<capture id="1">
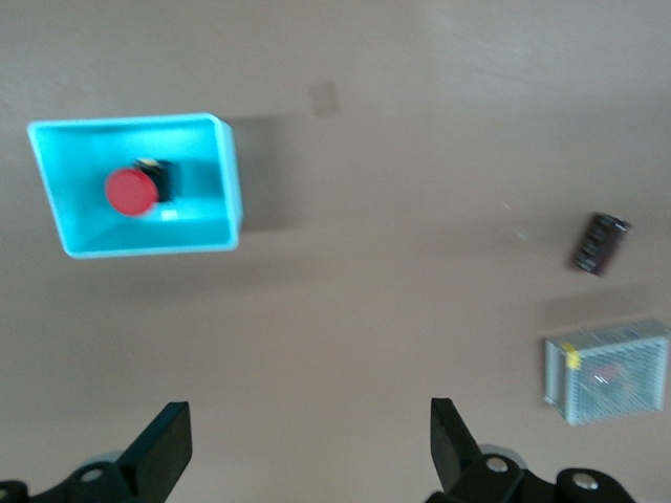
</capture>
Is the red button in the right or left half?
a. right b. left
b

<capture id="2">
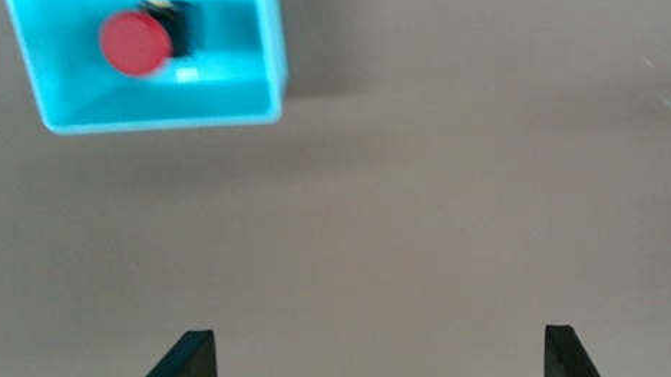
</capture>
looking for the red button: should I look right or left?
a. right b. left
b

